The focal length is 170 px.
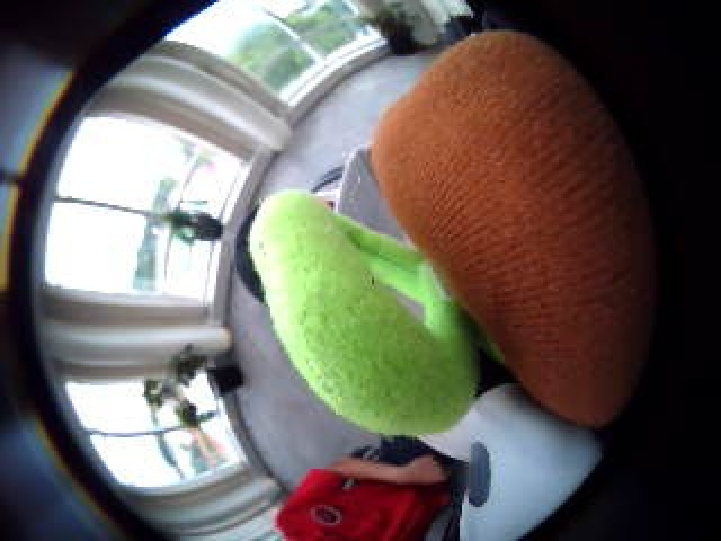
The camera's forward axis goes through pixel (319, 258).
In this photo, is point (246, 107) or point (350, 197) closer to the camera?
point (350, 197)

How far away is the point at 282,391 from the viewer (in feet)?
4.613

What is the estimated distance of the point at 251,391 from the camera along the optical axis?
168.3 centimetres

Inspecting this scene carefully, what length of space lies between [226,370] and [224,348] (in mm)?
319

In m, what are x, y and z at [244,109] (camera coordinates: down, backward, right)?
(-1.209, -1.041, -0.613)

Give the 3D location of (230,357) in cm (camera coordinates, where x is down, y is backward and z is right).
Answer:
(133.0, -199.9, -121.7)

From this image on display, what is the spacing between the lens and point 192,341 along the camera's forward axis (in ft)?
5.316

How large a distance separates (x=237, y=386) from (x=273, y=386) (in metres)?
0.623

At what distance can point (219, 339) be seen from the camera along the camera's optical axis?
190.0 cm

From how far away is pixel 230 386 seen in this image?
62.93 inches

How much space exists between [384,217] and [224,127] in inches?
87.73

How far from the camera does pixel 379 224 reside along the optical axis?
306 mm

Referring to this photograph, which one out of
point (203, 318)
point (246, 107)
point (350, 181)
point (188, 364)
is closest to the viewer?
point (350, 181)

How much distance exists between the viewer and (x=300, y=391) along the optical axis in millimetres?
1281

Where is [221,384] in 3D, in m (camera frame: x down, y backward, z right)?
(1.414, -1.520, -1.115)

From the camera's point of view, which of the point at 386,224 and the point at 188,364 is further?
the point at 188,364

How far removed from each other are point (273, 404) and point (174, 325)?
1538 millimetres

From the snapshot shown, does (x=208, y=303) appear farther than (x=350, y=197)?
Yes

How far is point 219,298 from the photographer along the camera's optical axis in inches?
84.89

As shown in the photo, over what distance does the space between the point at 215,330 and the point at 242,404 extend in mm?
1110

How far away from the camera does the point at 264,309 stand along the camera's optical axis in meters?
1.705

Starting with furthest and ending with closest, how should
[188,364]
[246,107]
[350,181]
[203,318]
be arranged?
[203,318]
[188,364]
[246,107]
[350,181]

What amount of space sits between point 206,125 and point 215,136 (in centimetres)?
18.8
